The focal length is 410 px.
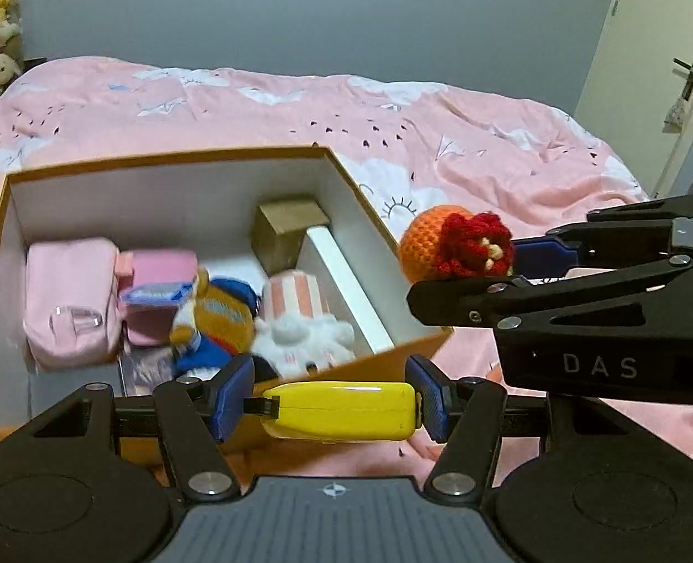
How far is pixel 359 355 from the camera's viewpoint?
0.31 metres

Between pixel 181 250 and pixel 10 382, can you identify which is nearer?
pixel 10 382

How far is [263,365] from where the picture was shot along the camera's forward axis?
0.895ft

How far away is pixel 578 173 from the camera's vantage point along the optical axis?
60.2 cm

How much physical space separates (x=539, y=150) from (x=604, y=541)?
2.976 ft

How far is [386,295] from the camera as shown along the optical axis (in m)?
0.33

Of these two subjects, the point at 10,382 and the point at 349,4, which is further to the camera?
the point at 349,4

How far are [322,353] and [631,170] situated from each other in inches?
91.38

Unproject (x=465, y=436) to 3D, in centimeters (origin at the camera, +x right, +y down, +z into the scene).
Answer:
(2.5, 3.2, 7.8)

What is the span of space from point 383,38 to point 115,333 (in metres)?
1.85

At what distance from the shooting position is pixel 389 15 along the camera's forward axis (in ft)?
5.28

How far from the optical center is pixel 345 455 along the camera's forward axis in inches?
11.10

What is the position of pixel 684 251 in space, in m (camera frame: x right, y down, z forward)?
(0.113, -0.008, 0.104)

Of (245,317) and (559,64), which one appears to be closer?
(245,317)

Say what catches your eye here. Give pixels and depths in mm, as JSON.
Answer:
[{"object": "yellow tape measure", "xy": [341, 410], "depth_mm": 126}, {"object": "box", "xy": [377, 370], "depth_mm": 253}]

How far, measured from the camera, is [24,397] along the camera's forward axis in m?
0.21

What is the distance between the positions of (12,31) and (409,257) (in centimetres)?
192.8

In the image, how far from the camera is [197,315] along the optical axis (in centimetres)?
26.4
